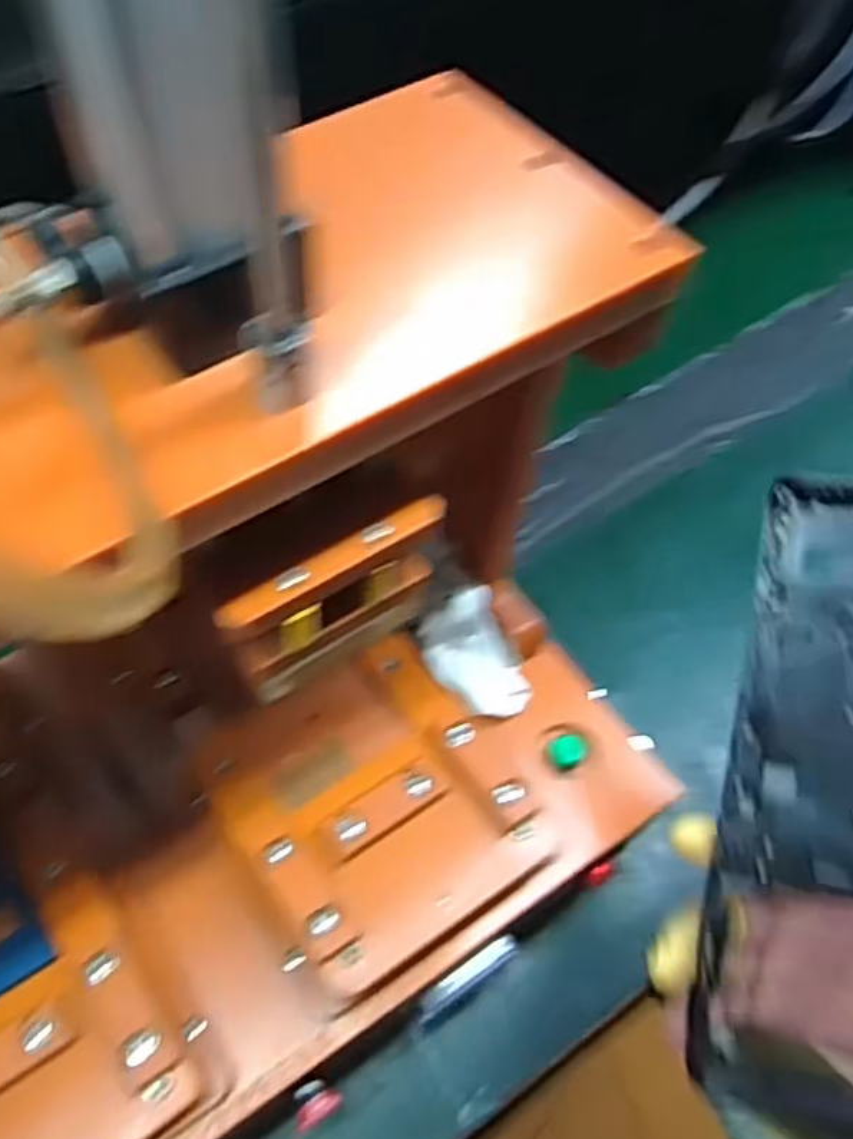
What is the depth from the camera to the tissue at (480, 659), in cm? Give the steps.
Edge pixels: (456, 588), (510, 718)
Actual size across the line of sight ≈ 7.1 cm
Size in the image = √((510 - 456)² + (718 - 588)²) = 141 px
Focal length ≈ 830 px
Distance = focal length × actual size / size in the image = 830 × 7.1 / 141 = 41.8 cm
